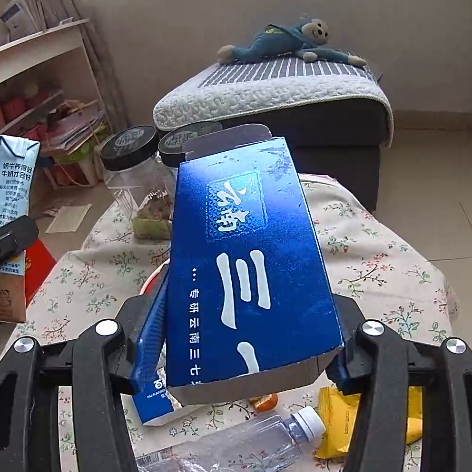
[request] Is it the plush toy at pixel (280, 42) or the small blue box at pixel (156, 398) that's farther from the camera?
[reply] the plush toy
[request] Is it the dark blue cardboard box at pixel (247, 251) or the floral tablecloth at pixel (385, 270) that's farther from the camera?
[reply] the floral tablecloth
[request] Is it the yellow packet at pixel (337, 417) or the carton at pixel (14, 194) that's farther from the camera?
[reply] the yellow packet
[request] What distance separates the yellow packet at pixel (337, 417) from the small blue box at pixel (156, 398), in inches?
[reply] 7 inches
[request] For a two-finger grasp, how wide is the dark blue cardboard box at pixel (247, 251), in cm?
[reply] 5 centimeters
